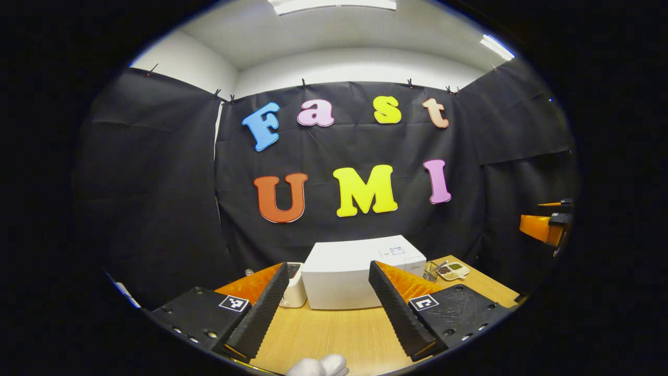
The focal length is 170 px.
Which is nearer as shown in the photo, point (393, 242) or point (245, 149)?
point (393, 242)

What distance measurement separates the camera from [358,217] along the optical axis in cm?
88.2

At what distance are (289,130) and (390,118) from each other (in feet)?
2.049

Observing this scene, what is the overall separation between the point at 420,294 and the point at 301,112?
1073 millimetres

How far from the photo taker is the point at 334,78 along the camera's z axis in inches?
37.73

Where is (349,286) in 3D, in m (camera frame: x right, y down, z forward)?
(0.054, 0.337, 0.429)

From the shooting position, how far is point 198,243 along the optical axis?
24.55 inches

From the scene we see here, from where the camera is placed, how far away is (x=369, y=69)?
95.6 cm

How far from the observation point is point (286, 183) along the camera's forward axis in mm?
884

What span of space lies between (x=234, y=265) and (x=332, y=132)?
1.091 meters

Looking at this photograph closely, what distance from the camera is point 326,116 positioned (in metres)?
0.918

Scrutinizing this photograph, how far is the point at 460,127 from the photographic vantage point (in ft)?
2.671

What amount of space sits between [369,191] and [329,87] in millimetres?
823

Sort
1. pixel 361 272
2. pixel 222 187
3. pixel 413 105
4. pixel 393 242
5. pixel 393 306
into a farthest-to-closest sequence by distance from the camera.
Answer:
pixel 413 105 > pixel 222 187 > pixel 393 242 > pixel 361 272 > pixel 393 306

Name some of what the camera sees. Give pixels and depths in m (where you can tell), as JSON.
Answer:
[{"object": "wooden table", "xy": [339, 335]}, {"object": "white microwave oven", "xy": [345, 274], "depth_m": 0.426}]

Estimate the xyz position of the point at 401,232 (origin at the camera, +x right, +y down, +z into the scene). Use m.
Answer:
(0.391, 0.269, 0.851)

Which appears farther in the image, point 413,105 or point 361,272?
point 413,105

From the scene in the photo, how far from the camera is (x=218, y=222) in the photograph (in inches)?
30.34
